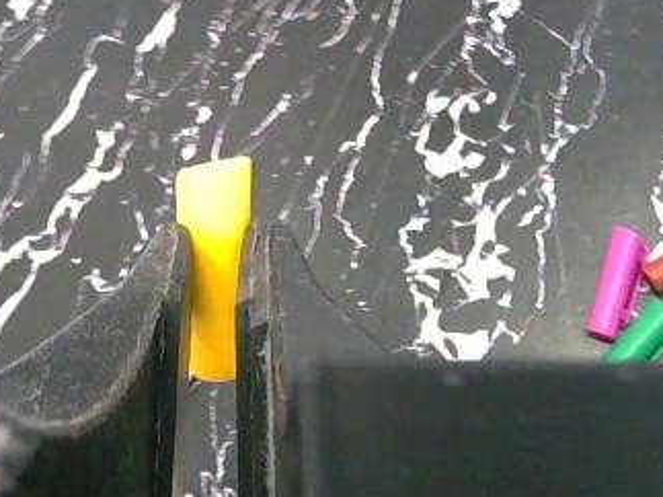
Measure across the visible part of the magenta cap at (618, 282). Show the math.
Real size ≈ 4.3 cm
Edge pixels: (604, 340), (632, 230)
Size in the image = √((632 - 604)² + (340 - 230)²) = 114 px
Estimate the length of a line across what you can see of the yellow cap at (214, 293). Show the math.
Real size ≈ 3.9 cm
Edge pixels: (214, 163), (214, 380)
Size in the image = 380 - 163 = 217 px
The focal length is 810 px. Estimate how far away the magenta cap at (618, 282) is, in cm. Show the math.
Distance from the camera = focal length · real size / size in the image = 810 · 4.3 / 114 = 30.6 cm
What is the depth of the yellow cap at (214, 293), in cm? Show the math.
Distance from the camera = focal length · real size / size in the image = 810 · 3.9 / 217 = 14.6 cm
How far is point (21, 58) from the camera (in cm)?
50.8
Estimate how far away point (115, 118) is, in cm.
45.4
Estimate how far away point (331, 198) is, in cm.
37.5
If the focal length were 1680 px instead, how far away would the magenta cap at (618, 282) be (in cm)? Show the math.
Distance from the camera = focal length · real size / size in the image = 1680 · 4.3 / 114 = 63.4 cm
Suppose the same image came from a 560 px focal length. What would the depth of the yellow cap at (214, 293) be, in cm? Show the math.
Distance from the camera = focal length · real size / size in the image = 560 · 3.9 / 217 = 10.1 cm
